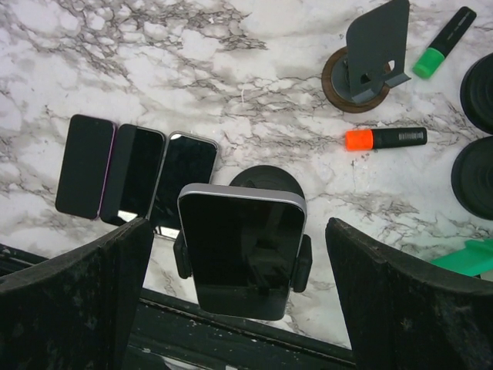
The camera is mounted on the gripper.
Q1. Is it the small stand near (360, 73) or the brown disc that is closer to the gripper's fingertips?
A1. The small stand.

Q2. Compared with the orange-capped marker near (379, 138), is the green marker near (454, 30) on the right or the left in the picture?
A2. Right.

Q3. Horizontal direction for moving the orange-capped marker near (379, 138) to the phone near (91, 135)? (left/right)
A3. Left.

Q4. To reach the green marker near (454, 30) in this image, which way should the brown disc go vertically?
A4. Up.

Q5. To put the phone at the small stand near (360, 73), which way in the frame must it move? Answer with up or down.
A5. Up.

